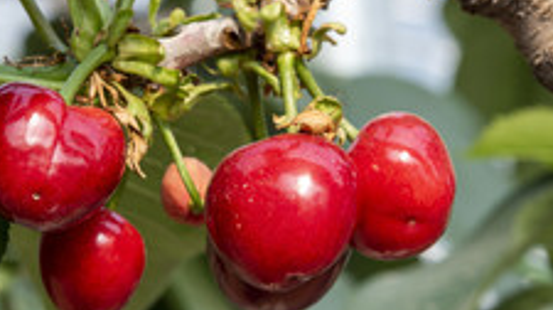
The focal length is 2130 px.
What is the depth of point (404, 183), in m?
0.307
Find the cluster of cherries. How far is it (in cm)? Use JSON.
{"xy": [239, 202], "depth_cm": 29.6}
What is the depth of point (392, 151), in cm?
30.9
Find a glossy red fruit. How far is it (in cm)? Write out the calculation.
Location: (283, 210)
Edges: (237, 271), (330, 143)
Span in pixels = sqrt((330 - 237)^2 + (271 - 143)^2) = 158 px
True span ≈ 2.2 cm
Depth = focal length * true span / span in pixels = 2130 * 2.2 / 158 = 29.7 cm
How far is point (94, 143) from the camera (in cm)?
29.8
